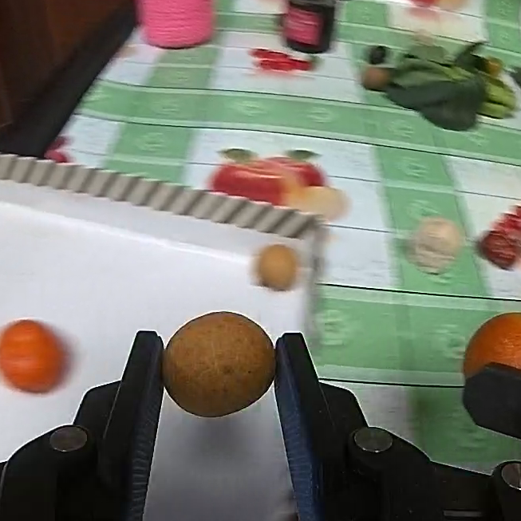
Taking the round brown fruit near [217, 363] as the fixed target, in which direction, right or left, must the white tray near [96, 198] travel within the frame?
right
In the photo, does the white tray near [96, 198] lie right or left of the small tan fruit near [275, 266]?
left
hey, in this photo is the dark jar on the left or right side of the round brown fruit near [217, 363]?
right
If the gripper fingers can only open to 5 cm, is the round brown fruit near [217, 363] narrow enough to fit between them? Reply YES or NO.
YES
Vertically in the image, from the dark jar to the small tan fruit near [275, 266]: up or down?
down
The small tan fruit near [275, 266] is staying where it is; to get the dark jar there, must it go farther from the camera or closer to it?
closer
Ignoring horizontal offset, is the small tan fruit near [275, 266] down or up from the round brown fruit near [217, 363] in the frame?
up
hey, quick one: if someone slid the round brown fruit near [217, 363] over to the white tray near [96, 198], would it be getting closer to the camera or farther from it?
farther
